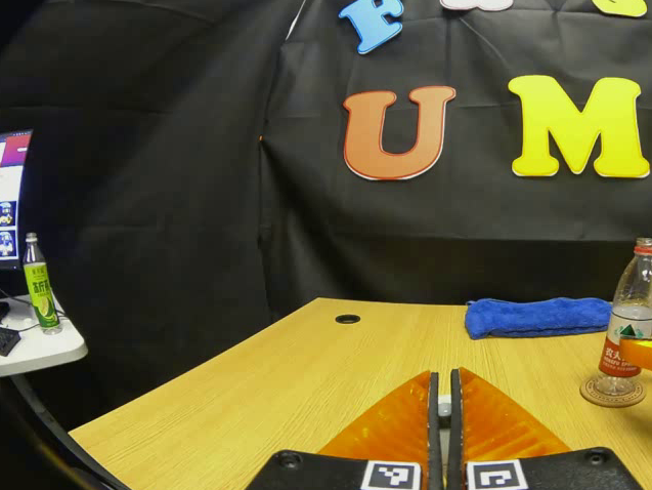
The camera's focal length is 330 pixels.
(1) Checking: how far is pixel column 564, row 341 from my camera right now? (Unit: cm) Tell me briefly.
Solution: Close to 41.0 centimeters.
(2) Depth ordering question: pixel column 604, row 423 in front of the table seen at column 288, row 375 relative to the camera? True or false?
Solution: true
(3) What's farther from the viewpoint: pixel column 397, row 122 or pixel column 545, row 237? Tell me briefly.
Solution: Probably pixel column 397, row 122.
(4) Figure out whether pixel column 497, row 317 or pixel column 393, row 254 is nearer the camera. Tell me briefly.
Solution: pixel column 497, row 317
